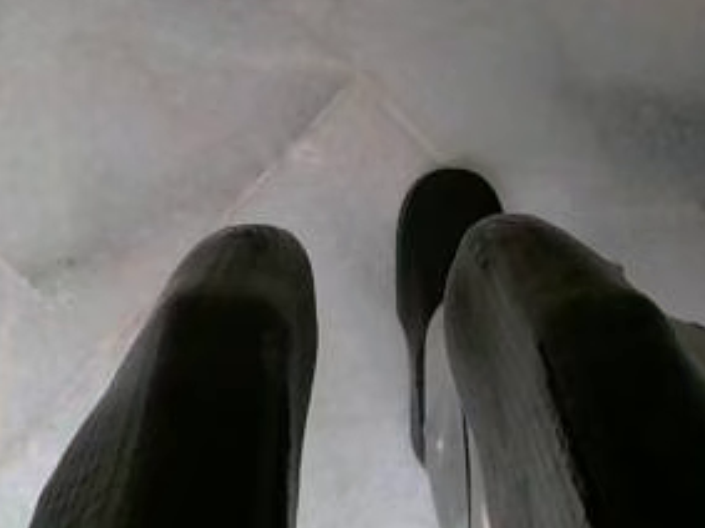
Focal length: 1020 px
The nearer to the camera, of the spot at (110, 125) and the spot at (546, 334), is the spot at (546, 334).
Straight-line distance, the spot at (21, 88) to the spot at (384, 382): 308 mm.
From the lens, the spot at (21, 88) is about 666 mm away.
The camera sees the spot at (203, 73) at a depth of 662 mm.
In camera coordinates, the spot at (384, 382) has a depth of 675 mm.
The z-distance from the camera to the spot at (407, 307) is 664 mm.
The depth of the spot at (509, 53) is 658 mm.
